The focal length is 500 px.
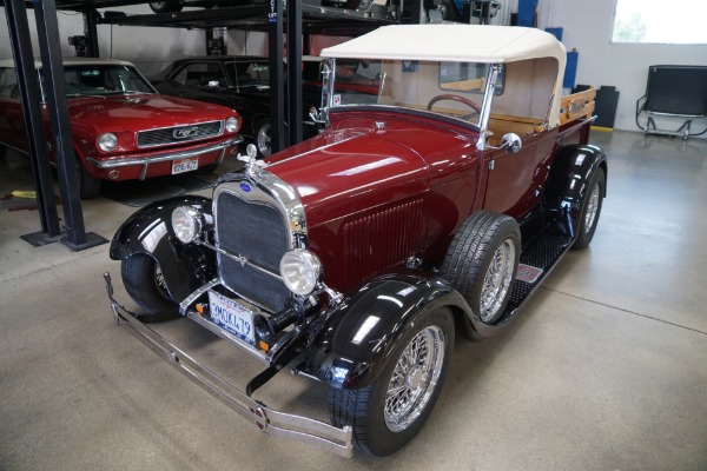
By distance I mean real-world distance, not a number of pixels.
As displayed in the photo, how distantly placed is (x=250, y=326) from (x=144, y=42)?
1061cm

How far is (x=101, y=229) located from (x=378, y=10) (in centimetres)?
459

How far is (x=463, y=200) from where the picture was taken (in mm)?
3166

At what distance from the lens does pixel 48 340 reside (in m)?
3.15

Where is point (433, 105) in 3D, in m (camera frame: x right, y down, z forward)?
(0.57, -0.93, 3.61)

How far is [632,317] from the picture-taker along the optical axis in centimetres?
353

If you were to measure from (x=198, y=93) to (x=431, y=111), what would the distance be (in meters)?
6.05

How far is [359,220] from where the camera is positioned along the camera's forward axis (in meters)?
2.57

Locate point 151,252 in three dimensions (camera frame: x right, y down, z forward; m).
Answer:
(-1.12, 0.09, 2.80)

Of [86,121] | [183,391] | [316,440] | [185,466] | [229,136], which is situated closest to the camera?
[316,440]

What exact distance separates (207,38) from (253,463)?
1159cm

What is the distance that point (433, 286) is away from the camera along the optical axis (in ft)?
7.49

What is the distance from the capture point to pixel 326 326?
6.95 feet

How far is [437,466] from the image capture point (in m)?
2.23

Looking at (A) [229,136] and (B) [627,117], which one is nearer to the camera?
(A) [229,136]

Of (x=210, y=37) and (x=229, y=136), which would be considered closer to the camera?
(x=229, y=136)

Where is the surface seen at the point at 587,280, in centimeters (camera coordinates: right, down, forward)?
(189, 37, 407)

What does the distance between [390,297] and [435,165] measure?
3.42 ft

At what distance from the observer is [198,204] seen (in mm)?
3096

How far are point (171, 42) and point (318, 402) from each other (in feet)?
35.9

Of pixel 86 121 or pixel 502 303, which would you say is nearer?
pixel 502 303

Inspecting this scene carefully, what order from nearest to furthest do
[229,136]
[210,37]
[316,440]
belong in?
[316,440] < [229,136] < [210,37]

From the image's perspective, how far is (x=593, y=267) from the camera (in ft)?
14.1
